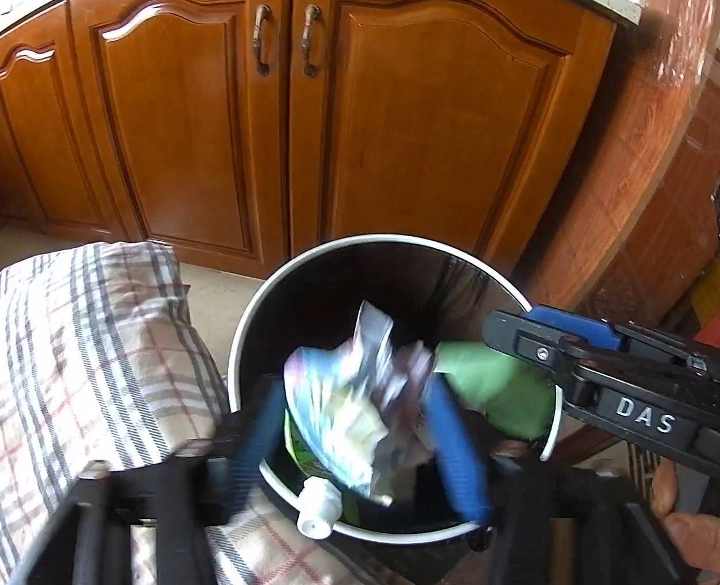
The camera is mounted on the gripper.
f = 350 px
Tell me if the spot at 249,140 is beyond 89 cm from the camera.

No.

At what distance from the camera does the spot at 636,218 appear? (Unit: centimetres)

37.9 cm.

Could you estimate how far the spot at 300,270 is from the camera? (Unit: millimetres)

237 mm.

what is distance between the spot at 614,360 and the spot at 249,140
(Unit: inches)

23.4 in.

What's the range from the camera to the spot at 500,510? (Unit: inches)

2.4 in.

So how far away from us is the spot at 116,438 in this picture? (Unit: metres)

0.152 m.

